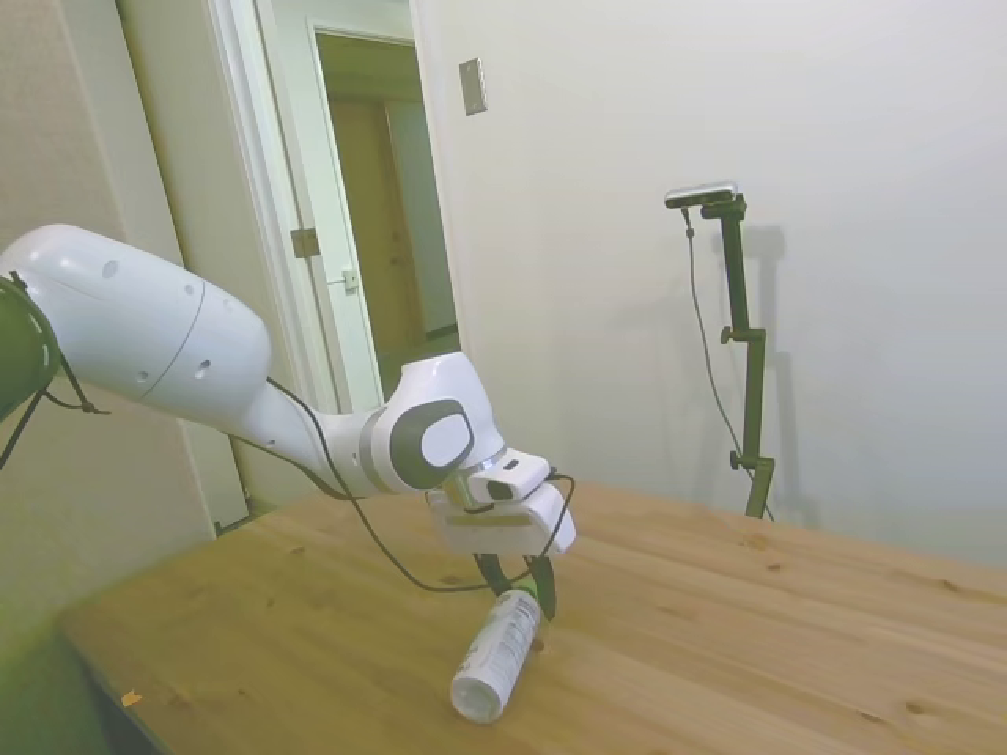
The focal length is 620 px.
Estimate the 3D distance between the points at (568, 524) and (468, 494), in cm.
11.7
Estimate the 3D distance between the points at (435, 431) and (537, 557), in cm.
20.7
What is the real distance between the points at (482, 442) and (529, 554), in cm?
14.5
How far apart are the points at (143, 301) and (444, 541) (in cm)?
48.3
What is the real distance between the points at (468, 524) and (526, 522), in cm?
9.4
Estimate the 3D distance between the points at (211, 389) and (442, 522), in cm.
38.5
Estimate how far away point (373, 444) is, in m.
0.62
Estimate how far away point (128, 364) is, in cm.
43.6
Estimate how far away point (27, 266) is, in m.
0.40
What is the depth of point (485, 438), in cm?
69.8
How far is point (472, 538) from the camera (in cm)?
75.9
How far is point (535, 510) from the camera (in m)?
0.67
